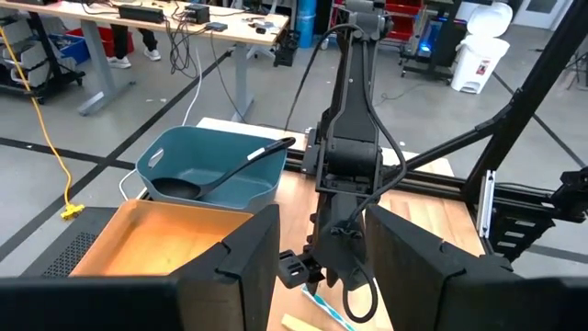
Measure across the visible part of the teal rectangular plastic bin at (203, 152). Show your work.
Real span ≈ 29.6 cm
Edges: (139, 159), (279, 177)
Span in pixels = √((279 - 139)² + (177 - 159)²) = 141 px
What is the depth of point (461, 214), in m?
0.715
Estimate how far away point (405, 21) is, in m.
4.018
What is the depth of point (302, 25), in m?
4.157
